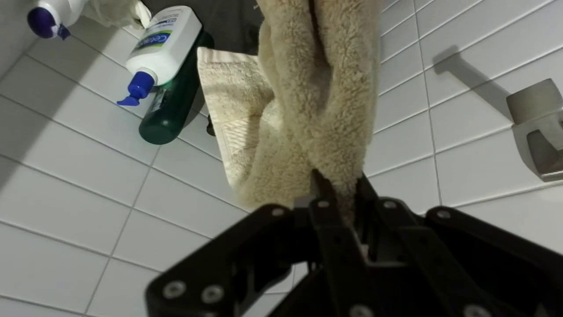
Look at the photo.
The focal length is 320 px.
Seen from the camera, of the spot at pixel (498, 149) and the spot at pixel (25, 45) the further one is the spot at pixel (25, 45).
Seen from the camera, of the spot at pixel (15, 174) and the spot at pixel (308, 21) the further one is the spot at pixel (15, 174).
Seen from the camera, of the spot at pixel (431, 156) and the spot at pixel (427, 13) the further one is the spot at pixel (427, 13).
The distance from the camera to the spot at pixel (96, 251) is 436 mm.
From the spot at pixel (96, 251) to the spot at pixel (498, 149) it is 503 mm.
